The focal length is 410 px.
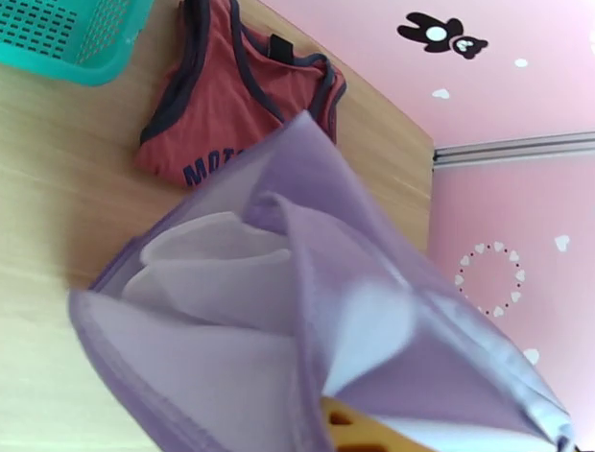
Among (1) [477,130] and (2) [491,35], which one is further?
(1) [477,130]

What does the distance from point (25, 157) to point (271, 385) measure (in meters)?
0.349

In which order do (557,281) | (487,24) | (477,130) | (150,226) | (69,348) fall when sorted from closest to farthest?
(69,348), (150,226), (487,24), (557,281), (477,130)

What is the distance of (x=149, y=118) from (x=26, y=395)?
32.2 centimetres

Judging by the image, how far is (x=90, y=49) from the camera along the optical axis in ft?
1.023

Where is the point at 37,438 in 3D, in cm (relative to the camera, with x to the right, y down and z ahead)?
(-26.4, 21.8, 29.5)

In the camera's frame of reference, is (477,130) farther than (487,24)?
Yes

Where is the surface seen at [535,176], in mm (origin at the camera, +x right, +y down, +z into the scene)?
(533, -108, 780)

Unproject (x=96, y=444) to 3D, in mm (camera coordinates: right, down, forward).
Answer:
(-217, 238, 343)

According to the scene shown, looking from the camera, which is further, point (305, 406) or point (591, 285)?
point (591, 285)

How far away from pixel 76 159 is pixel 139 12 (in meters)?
0.155

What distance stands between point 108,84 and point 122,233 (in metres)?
0.157

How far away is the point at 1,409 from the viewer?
0.891ft

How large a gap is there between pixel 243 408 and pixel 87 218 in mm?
344

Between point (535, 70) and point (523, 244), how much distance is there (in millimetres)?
383

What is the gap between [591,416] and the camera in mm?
566

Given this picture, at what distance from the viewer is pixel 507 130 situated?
0.776m

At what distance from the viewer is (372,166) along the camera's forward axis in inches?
27.80

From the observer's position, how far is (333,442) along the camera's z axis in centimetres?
6.8

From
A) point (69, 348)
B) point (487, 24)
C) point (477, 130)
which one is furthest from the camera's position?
point (477, 130)

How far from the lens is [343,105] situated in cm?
64.7

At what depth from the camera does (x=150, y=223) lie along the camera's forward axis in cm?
40.8

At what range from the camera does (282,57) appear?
20.03 inches
